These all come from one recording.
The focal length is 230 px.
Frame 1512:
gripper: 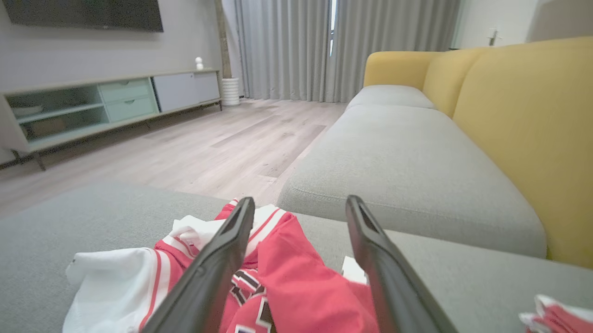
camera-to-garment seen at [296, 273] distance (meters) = 0.20
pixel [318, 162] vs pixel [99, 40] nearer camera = pixel [318, 162]
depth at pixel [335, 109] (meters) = 2.91
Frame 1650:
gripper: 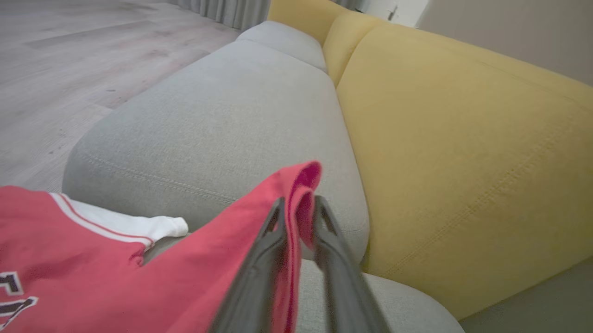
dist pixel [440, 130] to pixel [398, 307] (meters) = 0.31
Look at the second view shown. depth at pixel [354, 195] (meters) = 0.49
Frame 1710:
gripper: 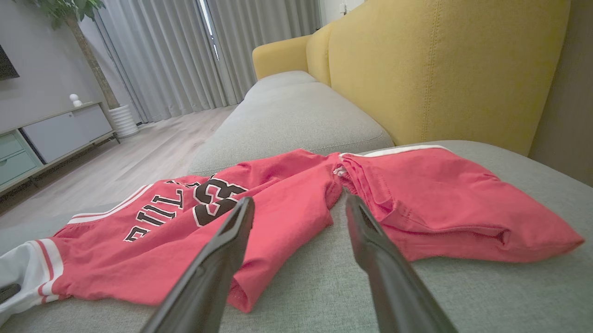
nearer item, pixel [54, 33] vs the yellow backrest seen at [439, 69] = yellow backrest seen at [439, 69]
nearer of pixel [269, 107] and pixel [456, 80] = pixel [456, 80]
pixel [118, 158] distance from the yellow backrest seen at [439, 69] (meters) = 2.51
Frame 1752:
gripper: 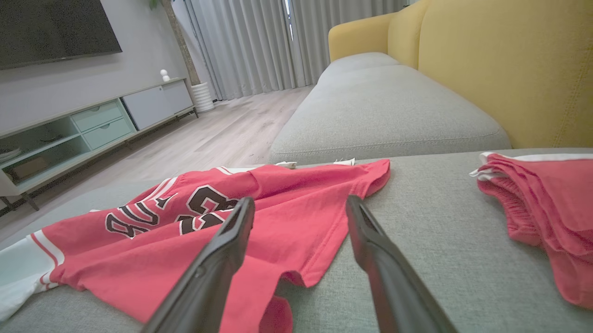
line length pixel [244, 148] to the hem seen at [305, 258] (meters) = 1.50
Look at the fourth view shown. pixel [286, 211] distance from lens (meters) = 0.24
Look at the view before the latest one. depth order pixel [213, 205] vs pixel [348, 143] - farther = pixel [348, 143]
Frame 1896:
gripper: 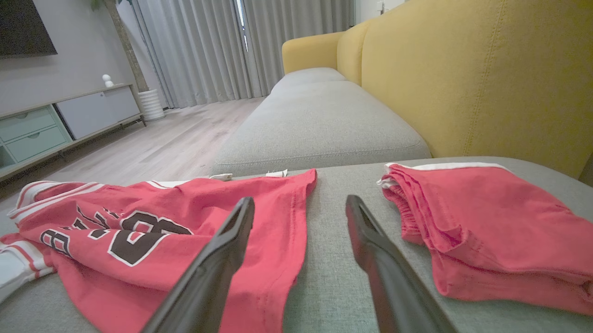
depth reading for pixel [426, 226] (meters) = 0.19
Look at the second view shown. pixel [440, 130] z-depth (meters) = 0.41
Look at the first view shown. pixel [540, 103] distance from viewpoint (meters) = 0.54
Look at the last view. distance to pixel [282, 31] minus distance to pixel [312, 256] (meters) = 2.82
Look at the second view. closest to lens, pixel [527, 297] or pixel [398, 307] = pixel [398, 307]
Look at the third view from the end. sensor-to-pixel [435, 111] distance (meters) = 0.49
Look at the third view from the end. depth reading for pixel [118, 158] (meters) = 2.06
